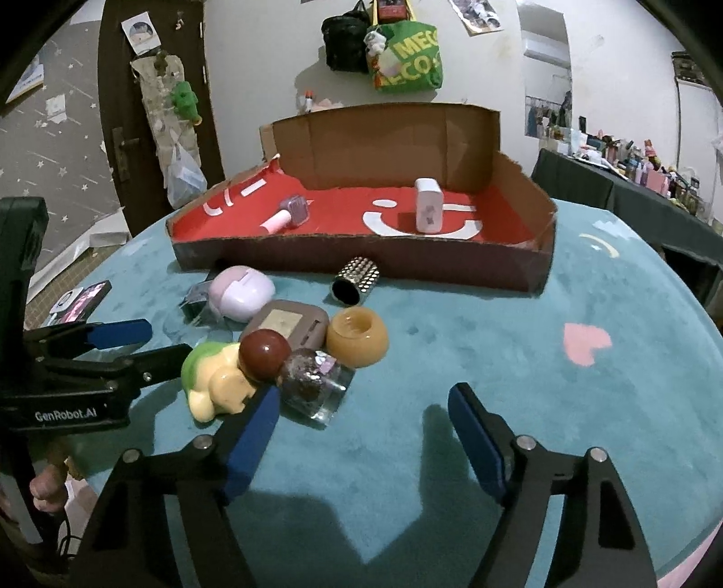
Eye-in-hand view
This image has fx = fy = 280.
I need to know whether the studded cylinder is too wide for fingers that open to 39 millimeters. Is it? Yes or no?
no

The studded cylinder is fixed in place. Closer to the camera or farther from it: which way does the green toy have to go to reach it?
farther

Where the studded cylinder is the reference, is the pink oval case at (242,293) right or left of it in the photo?
left

Imagine the robot picked up the green toy and placed it at the white charger. Would it have moved the object closer to the camera or farther from the camera?
farther

